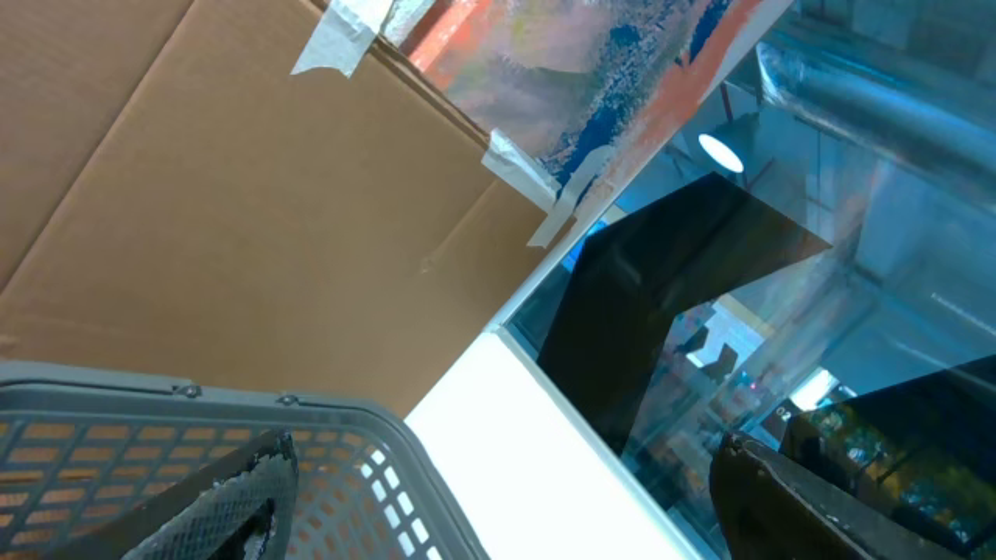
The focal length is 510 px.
Please report the distance between the fingertips and the grey basket at pixel (109, 434). Give it in metres.
It's 0.433 m.
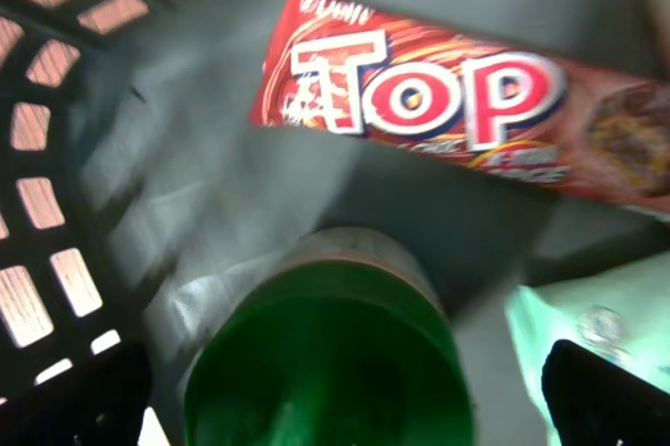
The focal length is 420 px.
Please report the distance between the fingertips and the red Top chocolate bar at pixel (609, 137). Give it in metres.
It's 0.117 m.
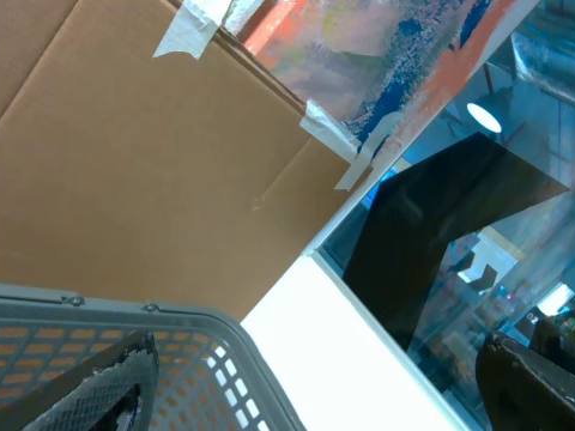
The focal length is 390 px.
Please report the distance between the fingertips and the grey basket at pixel (13, 333). Give it in metres.
It's 0.432 m.
